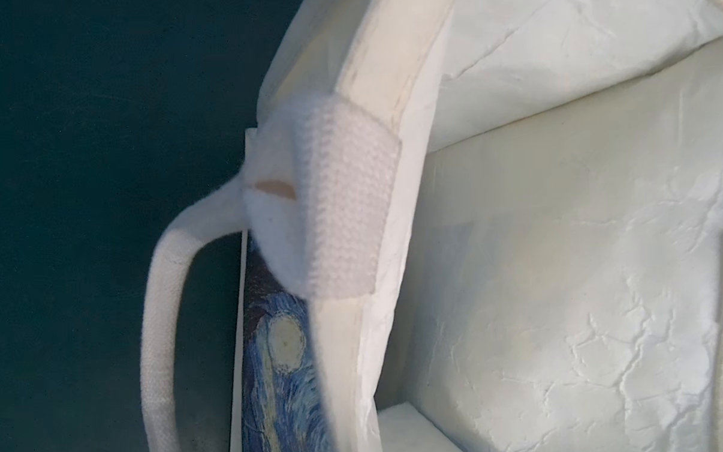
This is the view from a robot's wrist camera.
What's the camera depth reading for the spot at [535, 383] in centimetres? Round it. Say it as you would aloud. Twenty-four centimetres.
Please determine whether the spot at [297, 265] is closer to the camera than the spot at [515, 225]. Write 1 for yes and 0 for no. 1
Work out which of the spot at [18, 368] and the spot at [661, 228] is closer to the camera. The spot at [661, 228].
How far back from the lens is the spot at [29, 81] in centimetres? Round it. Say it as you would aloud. Twenty-six centimetres.
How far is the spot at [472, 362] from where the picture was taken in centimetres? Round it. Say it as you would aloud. Twenty-six centimetres.
